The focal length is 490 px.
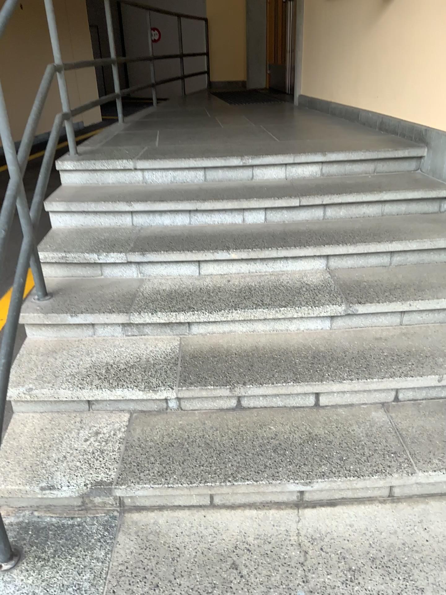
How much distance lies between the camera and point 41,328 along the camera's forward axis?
218 centimetres

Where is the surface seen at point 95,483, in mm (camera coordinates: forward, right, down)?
(1608, -413, 627)

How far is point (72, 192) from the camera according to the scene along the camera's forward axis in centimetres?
263

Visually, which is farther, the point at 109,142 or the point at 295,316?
the point at 109,142

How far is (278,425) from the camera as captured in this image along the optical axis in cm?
182

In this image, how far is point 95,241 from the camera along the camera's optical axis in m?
2.42

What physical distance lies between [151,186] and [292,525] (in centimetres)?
182

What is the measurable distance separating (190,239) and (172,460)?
1085mm

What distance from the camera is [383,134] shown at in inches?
125

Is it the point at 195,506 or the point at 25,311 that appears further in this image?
the point at 25,311

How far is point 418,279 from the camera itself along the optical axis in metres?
2.21

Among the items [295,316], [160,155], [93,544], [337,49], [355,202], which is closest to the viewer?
[93,544]

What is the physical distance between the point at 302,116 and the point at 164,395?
9.79 feet

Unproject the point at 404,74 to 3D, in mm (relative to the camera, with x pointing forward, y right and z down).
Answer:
(2891, 1068, -1270)

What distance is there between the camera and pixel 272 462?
5.44 feet

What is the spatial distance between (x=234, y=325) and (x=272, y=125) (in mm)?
2084

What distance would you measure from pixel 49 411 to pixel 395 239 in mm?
1734

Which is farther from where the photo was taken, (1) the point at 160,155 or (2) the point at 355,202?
(1) the point at 160,155

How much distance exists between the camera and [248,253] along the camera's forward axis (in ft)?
7.65

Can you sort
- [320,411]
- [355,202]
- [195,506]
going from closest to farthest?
[195,506] < [320,411] < [355,202]

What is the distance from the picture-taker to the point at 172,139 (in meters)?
3.24

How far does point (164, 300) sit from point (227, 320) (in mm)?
294

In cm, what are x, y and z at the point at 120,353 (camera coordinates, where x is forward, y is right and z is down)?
(201, -41, 25)
